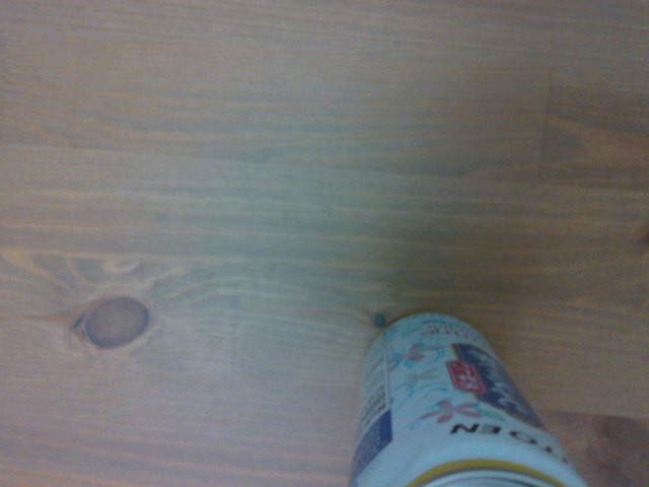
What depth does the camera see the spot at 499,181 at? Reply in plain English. The spot at 499,181 sits about 247 millimeters away.
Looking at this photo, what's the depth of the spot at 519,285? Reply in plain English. 250 millimeters from the camera.
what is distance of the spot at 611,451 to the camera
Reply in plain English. Roughly 253 millimeters from the viewpoint.
